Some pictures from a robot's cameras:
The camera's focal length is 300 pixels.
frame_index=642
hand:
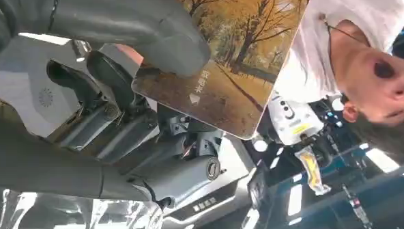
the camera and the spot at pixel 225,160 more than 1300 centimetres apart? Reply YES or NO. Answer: NO.
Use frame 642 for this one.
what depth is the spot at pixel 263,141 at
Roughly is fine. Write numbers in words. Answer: Two hundred eight centimetres.
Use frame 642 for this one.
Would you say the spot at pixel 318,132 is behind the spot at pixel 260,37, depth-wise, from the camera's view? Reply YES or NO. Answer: YES.
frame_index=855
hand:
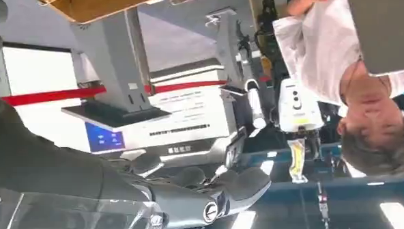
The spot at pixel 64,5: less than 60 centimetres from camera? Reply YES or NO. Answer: YES.
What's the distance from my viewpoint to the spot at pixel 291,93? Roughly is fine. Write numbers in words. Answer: One hundred ninety-eight centimetres.
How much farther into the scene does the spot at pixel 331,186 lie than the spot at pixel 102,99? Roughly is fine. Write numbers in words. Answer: Two hundred eighty-two centimetres.
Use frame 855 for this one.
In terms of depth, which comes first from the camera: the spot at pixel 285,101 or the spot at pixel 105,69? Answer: The spot at pixel 105,69.
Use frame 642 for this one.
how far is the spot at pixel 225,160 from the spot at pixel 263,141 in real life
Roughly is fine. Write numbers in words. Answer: Four hundred ninety-one centimetres.
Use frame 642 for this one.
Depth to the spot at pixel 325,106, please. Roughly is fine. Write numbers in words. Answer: One hundred ninety-seven centimetres.
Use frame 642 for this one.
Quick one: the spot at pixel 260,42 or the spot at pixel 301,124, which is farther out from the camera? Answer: The spot at pixel 301,124.
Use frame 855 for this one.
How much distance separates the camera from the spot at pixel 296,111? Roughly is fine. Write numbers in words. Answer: One hundred ninety-eight centimetres.
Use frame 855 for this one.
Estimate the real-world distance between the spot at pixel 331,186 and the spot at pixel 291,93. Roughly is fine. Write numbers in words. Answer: Two hundred seventy-eight centimetres.
